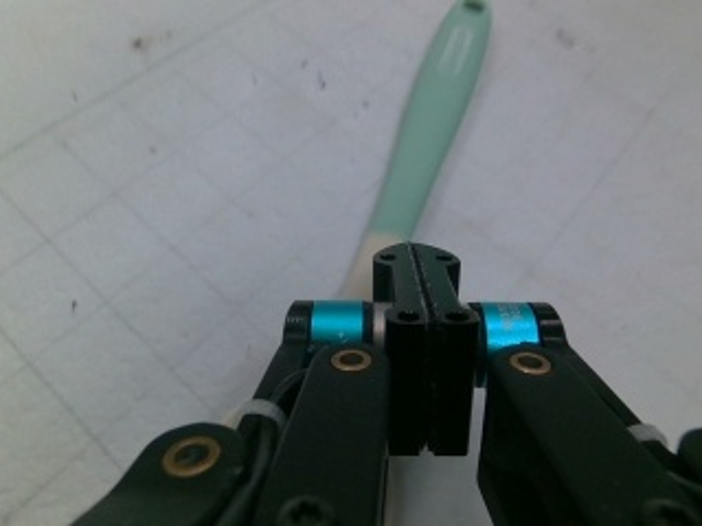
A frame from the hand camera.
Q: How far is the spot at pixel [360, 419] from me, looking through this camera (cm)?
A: approx. 5.8 centimeters
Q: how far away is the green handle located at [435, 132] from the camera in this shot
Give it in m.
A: approx. 0.144 meters
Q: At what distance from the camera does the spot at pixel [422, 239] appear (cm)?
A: approx. 12.7 centimeters
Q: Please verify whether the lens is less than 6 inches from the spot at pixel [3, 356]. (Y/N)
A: Y
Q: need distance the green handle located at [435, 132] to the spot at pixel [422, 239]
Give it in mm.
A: approx. 38 millimeters
